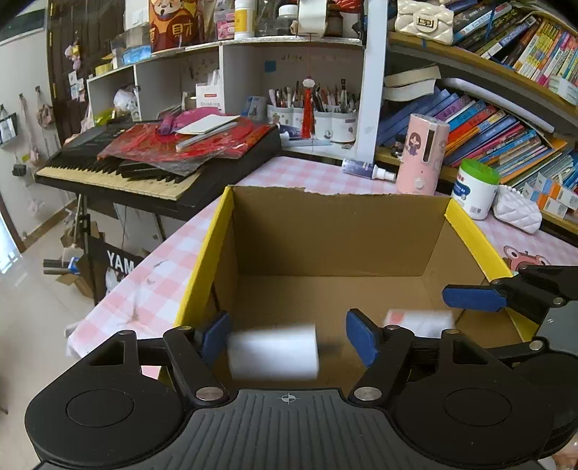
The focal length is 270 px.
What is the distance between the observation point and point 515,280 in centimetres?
12.9

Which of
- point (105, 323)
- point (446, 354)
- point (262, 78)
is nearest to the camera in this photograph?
point (446, 354)

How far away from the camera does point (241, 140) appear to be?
535 mm

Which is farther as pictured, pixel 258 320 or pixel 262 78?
pixel 262 78

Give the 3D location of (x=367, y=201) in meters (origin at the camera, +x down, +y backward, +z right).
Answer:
(-0.047, -0.254, 0.076)

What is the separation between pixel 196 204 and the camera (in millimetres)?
437

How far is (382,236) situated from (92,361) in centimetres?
27.4

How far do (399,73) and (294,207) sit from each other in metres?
0.475

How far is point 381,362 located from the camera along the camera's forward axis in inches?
2.89

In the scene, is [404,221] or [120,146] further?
[120,146]

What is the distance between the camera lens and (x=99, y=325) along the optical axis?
0.244 metres

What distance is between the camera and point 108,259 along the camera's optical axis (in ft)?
3.089

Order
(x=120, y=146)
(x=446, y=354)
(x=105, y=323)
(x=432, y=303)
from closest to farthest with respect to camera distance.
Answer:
(x=446, y=354) → (x=105, y=323) → (x=432, y=303) → (x=120, y=146)

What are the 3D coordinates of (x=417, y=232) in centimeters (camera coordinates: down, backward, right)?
(-1.9, -27.5, 14.1)

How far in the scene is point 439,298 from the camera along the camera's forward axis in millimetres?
270

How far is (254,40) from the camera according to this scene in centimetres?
53.7

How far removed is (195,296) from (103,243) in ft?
3.491

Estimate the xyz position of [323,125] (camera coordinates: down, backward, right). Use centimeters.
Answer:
(-36.0, -72.0, 9.8)

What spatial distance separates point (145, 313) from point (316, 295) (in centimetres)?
19.6

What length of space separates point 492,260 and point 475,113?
0.506 m

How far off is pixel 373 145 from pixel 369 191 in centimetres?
12.3

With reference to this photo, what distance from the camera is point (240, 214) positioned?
263 millimetres

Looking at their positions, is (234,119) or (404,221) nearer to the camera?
(404,221)
